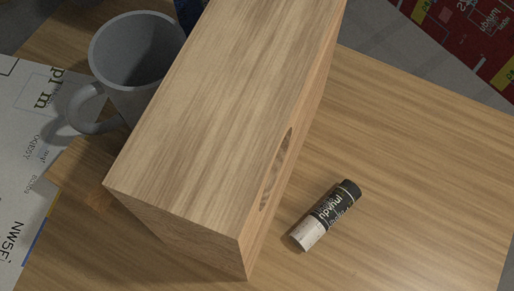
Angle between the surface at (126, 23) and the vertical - 0 deg
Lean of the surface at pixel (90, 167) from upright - 90 deg
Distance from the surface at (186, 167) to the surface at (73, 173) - 0.16 m
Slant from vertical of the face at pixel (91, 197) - 0 deg
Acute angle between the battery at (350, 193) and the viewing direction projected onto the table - 47 deg
